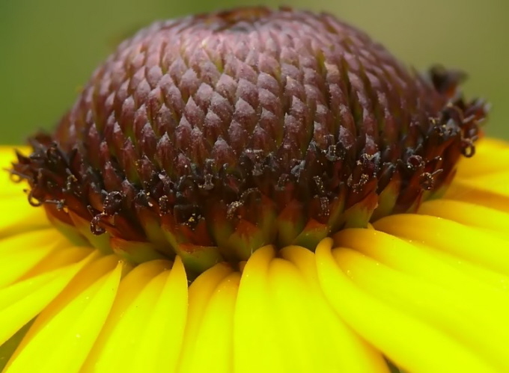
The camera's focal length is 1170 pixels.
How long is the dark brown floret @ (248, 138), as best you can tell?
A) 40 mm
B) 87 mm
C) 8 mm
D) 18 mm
D
